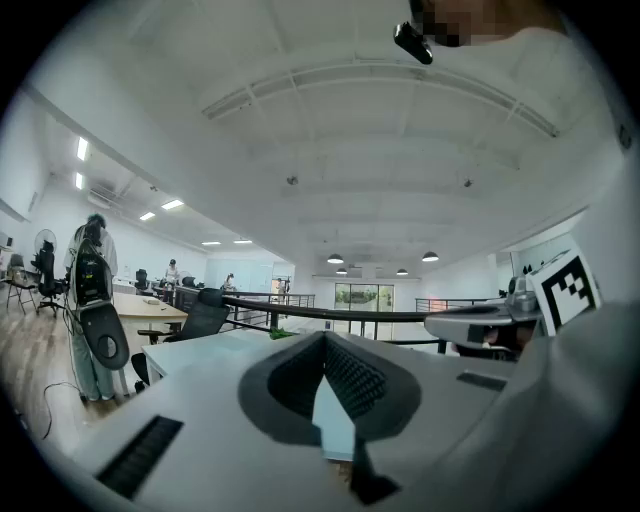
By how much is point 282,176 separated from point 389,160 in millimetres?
2287

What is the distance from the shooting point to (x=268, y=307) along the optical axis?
3.900 ft

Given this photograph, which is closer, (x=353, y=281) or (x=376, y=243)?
(x=376, y=243)

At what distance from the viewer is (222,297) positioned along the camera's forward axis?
4.055 ft

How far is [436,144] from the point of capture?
183.5 cm

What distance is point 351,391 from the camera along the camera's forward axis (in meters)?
0.071

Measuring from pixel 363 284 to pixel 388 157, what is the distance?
529.2cm

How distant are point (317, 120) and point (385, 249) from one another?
540.4 cm

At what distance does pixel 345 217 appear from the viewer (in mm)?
4560

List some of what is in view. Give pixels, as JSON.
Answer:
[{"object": "plant", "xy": [281, 335]}]

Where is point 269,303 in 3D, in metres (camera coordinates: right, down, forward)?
(-0.427, 0.385, 1.222)

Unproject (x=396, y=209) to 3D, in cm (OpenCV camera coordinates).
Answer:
(217.0, -138.5, 387.6)

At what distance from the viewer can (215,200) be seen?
6.672 feet

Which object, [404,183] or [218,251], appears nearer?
[404,183]

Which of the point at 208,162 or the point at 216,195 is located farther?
the point at 216,195

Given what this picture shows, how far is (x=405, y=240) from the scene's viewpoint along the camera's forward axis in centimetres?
520.4

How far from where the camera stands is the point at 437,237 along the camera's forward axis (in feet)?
15.434

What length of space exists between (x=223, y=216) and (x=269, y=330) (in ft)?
6.899
